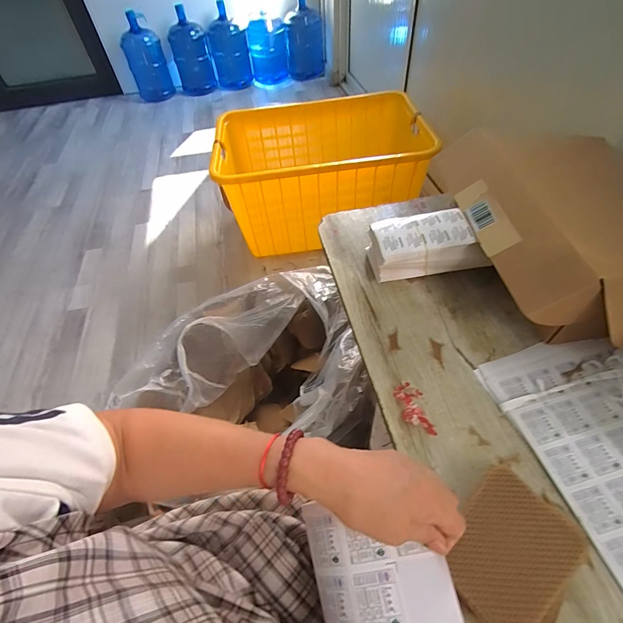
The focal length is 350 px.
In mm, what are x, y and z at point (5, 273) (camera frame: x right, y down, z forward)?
(-1333, -167, 1524)

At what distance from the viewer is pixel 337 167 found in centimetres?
112.5

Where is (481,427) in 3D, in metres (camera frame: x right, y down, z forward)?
(0.206, 0.140, 0.423)

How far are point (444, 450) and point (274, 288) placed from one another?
21.65 inches

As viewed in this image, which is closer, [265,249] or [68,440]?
[68,440]

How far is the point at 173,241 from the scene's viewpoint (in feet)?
5.207

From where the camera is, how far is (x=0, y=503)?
0.170 m

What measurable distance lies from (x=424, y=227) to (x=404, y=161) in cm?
72.6

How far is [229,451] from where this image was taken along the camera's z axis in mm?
296

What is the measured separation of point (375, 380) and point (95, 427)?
12.45 inches

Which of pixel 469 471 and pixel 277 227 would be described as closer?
pixel 469 471

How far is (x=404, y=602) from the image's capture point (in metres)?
0.271

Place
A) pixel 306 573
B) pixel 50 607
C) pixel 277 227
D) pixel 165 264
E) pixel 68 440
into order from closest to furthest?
pixel 50 607 < pixel 68 440 < pixel 306 573 < pixel 277 227 < pixel 165 264

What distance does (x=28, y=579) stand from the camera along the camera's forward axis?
15.7 cm

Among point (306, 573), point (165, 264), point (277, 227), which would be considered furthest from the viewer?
point (165, 264)

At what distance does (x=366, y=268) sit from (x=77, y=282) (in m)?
1.363

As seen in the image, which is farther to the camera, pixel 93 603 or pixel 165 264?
pixel 165 264

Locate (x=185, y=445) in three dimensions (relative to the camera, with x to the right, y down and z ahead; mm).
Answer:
(-106, 113, 293)

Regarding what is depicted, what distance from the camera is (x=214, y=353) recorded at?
2.583 feet

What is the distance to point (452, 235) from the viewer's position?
1.705ft

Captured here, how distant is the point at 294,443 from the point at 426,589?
0.493 feet

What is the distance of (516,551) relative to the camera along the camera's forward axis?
325 mm

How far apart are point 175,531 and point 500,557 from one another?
0.322m
